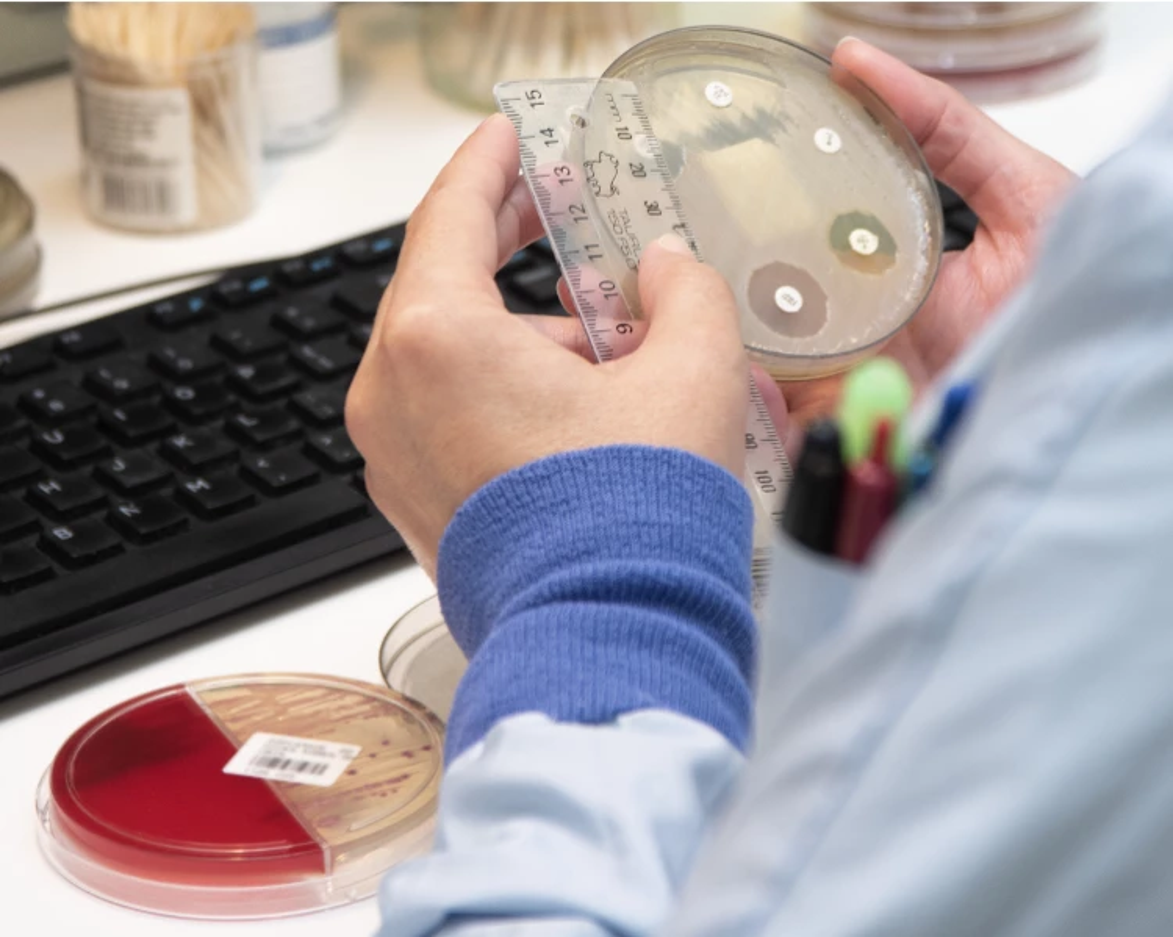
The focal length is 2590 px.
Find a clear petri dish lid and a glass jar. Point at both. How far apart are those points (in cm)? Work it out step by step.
Clear petri dish lid: pixel (243, 796), depth: about 65.5 cm
Glass jar: pixel (169, 138), depth: about 95.3 cm
Gap across the image: about 21.5 cm
Depth gap = 95.3 - 65.5 = 29.8 cm
Total distance = sqrt(gap across the image^2 + depth gap^2) = sqrt(21.5^2 + 29.8^2) = 36.7 cm
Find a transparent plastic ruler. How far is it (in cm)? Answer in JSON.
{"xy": [612, 233], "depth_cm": 67.9}
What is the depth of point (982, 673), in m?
0.41
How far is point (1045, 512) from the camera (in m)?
0.41
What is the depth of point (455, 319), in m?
0.62
